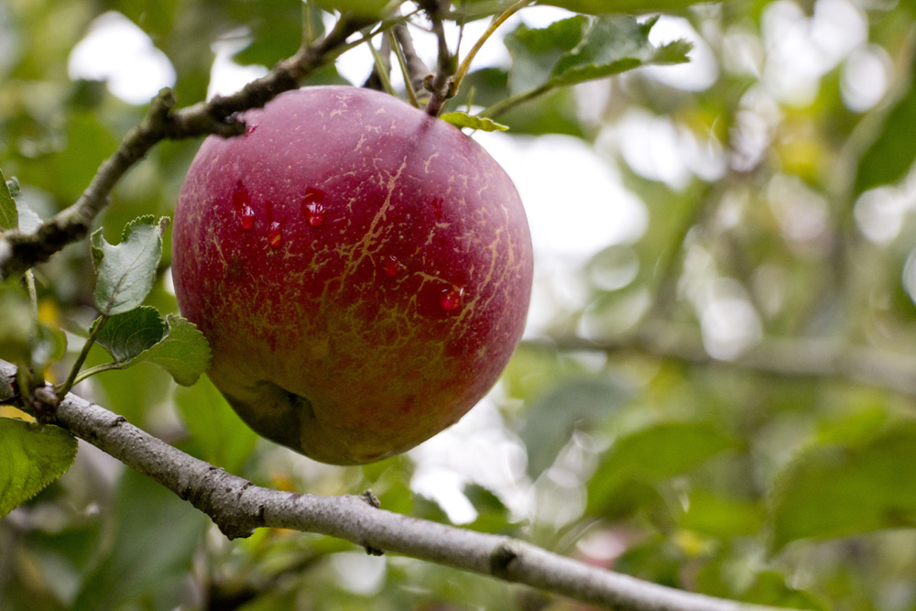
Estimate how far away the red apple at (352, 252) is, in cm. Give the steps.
Opposite edges: (350, 85), (350, 466)
Physical size: about 7.0 cm
Size in the image = 466 - 85 = 381 px
Focal length: about 3340 px
Distance from the camera = focal length * physical size / size in the image = 3340 * 7.0 / 381 = 61.4 cm
